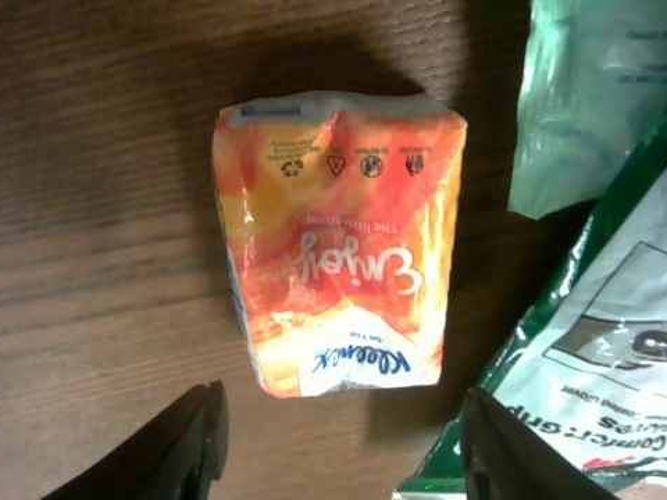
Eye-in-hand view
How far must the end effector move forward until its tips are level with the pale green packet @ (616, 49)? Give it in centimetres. roughly 2.5 cm
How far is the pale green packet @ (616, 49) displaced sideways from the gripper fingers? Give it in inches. right: 2.2 in
